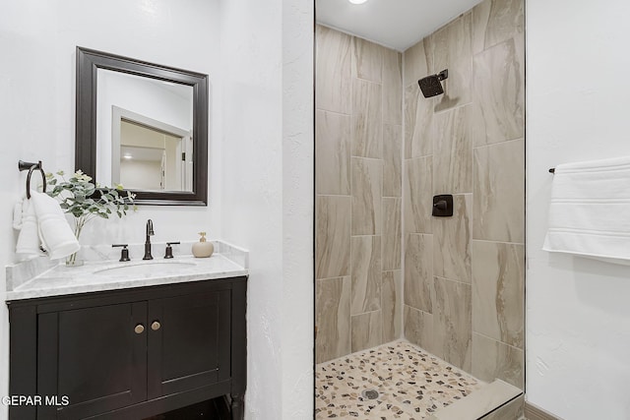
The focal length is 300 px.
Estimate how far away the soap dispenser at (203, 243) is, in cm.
175.4
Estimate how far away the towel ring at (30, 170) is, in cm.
115.9
